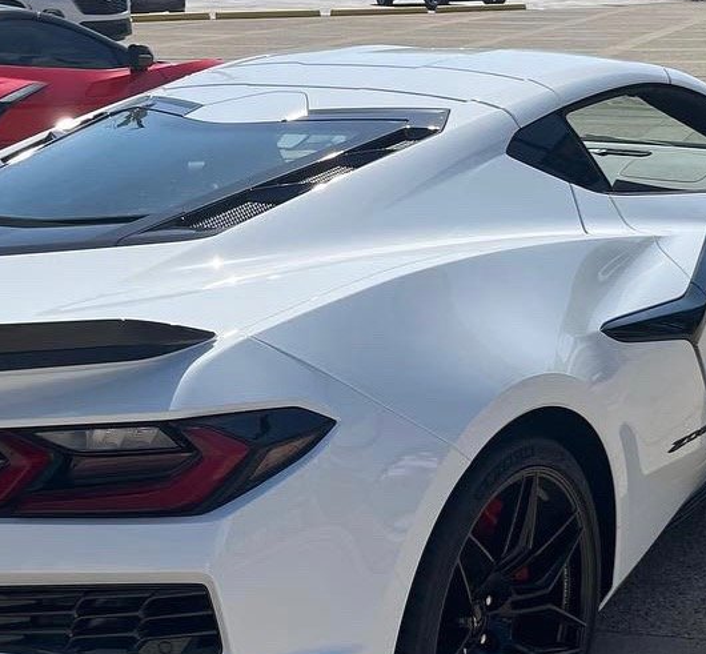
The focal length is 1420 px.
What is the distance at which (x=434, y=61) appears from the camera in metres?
3.68

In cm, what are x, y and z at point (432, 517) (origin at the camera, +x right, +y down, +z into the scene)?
(13, 31, 229)

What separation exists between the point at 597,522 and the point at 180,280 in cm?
102

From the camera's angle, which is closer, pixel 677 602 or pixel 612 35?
pixel 677 602

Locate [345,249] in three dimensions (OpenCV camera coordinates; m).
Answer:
(-0.01, -0.15, 2.71)

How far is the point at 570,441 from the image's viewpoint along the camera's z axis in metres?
2.81

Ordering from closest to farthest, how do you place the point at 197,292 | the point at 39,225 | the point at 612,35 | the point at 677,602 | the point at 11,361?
1. the point at 11,361
2. the point at 197,292
3. the point at 39,225
4. the point at 677,602
5. the point at 612,35

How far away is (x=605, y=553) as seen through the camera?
2.97m

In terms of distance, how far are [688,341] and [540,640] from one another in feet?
2.71

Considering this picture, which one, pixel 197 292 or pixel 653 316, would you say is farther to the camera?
pixel 653 316

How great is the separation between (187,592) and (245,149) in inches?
53.6

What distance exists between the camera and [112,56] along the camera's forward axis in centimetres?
863

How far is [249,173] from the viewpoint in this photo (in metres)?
2.99

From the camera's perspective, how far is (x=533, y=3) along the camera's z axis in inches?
1446

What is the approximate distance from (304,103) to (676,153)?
1.28m

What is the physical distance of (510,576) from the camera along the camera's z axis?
2.62 m

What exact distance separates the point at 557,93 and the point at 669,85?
644 millimetres

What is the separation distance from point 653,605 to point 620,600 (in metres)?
0.08

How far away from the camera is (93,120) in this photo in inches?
146

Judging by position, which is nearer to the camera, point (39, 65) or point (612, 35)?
point (39, 65)

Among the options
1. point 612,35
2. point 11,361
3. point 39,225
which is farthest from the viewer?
point 612,35

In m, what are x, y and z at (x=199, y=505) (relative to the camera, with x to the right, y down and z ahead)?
(-0.22, 0.25, 2.02)

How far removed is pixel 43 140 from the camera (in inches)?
145
